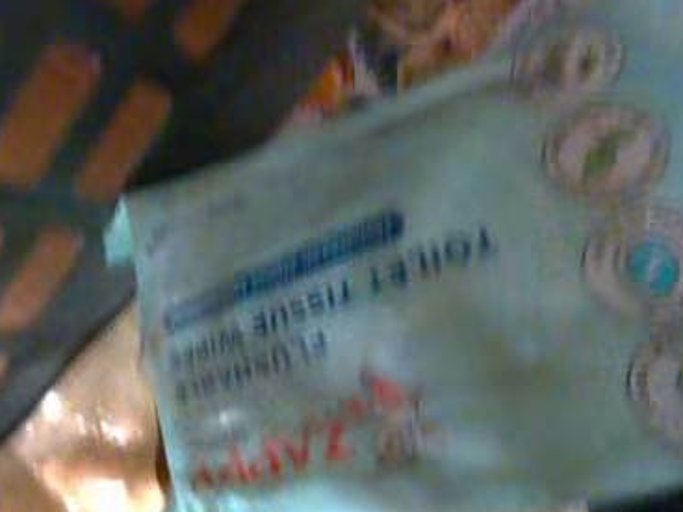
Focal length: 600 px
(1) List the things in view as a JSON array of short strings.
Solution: ["pale green packet of toilet tissue wipes", "dark surface with orange-brown rectangular patches", "shiny tan surface"]
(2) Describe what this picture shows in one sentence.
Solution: A blurry, upside-down pale green packet of flushable toilet tissue wipes lies beside a dark surface with orange-brown rectangular patches and a shiny tan area.
(3) How far back from the lens is pixel (110, 132)?
Solution: 4.5 inches
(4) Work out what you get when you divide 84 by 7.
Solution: 84 divided by 7 is 12.
(5) Depth-wise, which is further back, the tissue pack @ (444, 279) or pixel (412, 51)?
Solution: Pixel (412, 51)
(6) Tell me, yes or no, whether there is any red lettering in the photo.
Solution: Yes, there is.
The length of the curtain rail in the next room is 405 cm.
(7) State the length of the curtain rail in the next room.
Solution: 405 cm
